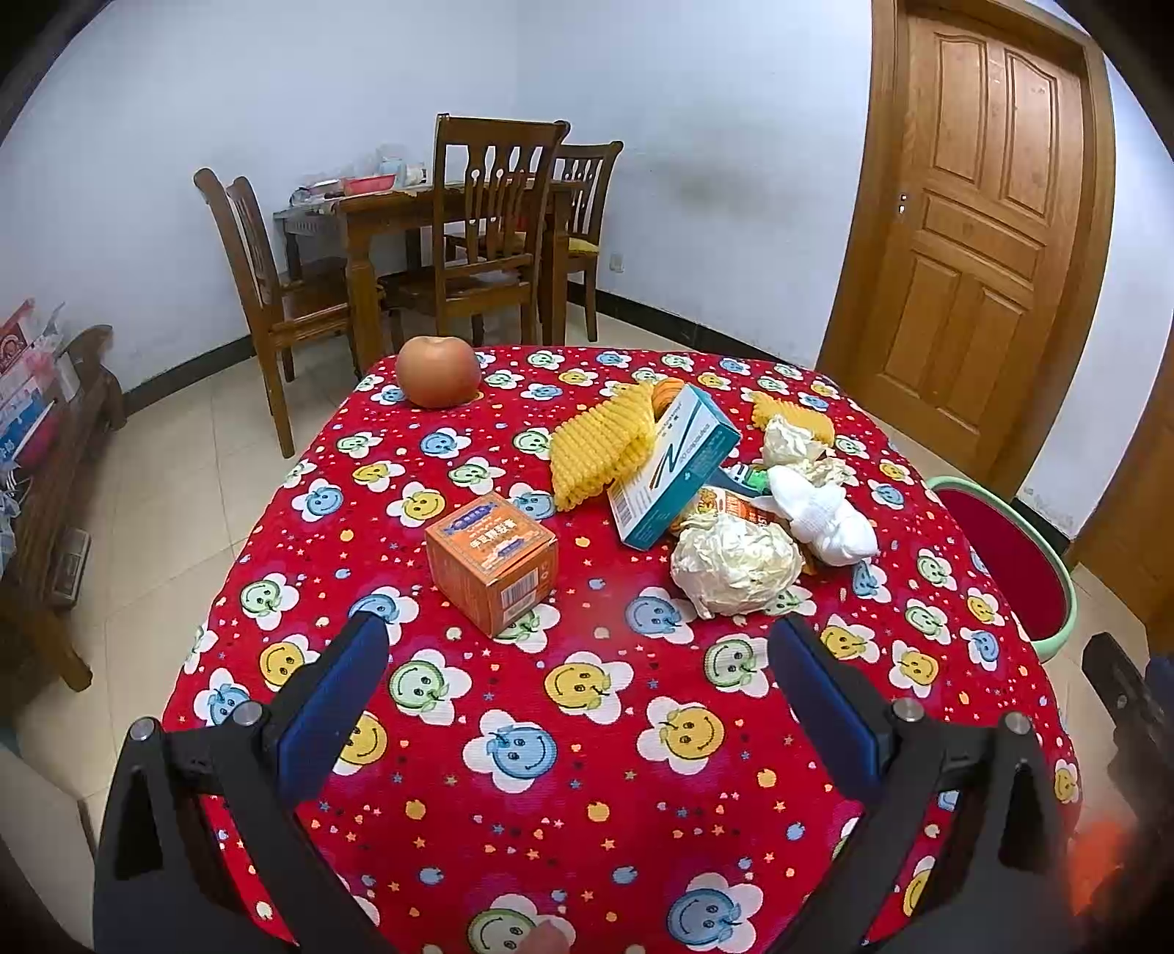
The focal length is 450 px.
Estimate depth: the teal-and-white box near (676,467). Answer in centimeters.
23 centimeters
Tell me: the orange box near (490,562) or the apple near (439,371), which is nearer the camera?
The orange box
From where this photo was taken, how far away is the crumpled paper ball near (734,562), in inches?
8 inches
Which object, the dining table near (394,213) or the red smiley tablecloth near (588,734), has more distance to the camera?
The dining table
